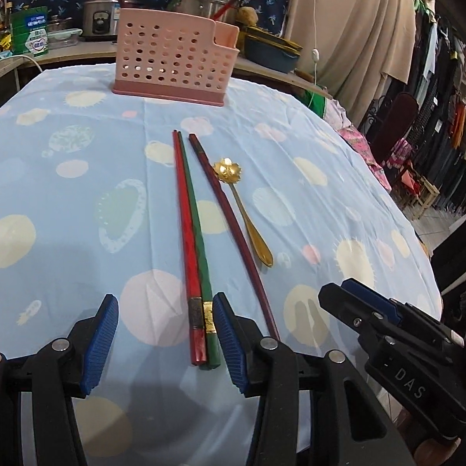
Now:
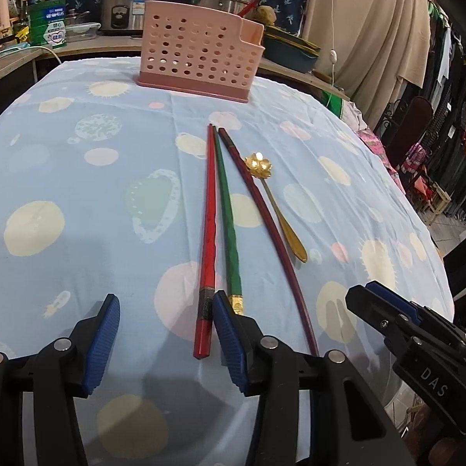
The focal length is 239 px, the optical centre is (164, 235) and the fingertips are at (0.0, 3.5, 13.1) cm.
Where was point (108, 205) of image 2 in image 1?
[77, 216]
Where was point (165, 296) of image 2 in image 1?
[128, 304]
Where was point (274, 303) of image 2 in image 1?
[240, 308]
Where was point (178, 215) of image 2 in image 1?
[142, 225]
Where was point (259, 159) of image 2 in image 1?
[228, 164]
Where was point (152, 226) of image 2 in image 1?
[117, 236]
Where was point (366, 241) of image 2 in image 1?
[341, 241]
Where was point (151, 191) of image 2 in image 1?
[117, 201]
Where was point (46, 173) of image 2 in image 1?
[20, 187]
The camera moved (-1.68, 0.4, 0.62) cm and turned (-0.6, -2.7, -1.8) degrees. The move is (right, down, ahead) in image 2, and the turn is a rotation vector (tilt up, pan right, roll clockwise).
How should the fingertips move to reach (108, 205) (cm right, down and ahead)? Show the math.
Match in image 1: (77, 216)
Lens distortion: too large to triangulate
Estimated depth ~ 16.6 cm
Right of the camera = (x - centre x) * depth / focal length = (108 - 164) * 16.6 / 239 = -3.9 cm
Down from the camera = (y - centre y) * depth / focal length = (205 - 235) * 16.6 / 239 = -2.1 cm
Offset = (right, down, depth) - fingertips = (-3.9, -2.1, 16.6) - (0.0, 3.5, 13.1) = (-3.9, -5.6, 3.5) cm
Is that point where the fingertips would close? no
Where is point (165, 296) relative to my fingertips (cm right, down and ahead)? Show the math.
Match in image 1: (128, 304)
Lens distortion: small
Corrected for the turn = (128, 304) rotated by (0.6, 2.7, 1.8) degrees = (137, 300)
Disparity in x = 137 - 165 = -28 px
Pixels from centre = 137 - 164 = -27 px
Depth = (focal length * move right - pixels from centre * move ahead) / disparity = (239 * (-1.68) - (-27) * 0.62) / (-28) = (-401.52 - (-16.74)) / (-28) = -384.78 / (-28) = 13.7 cm
Right of the camera = (x - centre x) * depth / focal length = (165 - 164) * 13.7 / 239 = 0.1 cm
Down from the camera = (y - centre y) * depth / focal length = (296 - 235) * 13.7 / 239 = 3.5 cm
Offset = (right, down, depth) - fingertips = (0.1, 3.5, 13.7) - (0.0, 3.5, 13.1) = (0.1, 0.0, 0.6) cm
Is that point where the fingertips would close? maybe
